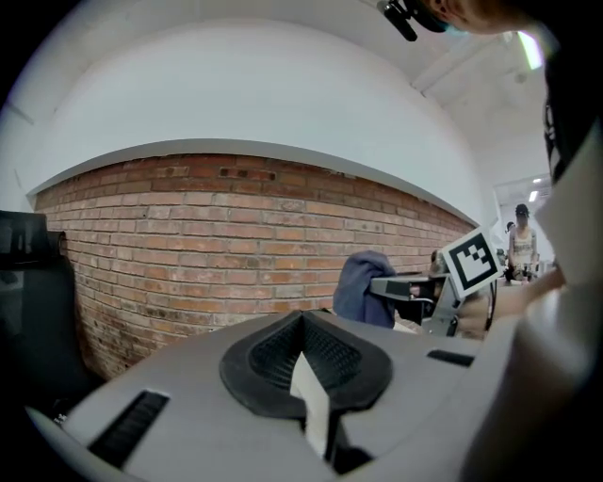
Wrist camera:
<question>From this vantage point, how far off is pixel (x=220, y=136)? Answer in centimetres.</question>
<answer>36.1 cm</answer>
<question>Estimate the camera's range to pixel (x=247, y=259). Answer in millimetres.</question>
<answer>514 mm</answer>
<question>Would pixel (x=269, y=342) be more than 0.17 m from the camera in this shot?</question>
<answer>No</answer>
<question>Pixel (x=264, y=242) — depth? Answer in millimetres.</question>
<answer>533 mm</answer>
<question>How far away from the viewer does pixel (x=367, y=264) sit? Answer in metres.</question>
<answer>0.216 m</answer>
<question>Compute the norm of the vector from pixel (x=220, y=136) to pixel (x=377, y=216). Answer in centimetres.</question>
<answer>76.0 cm</answer>
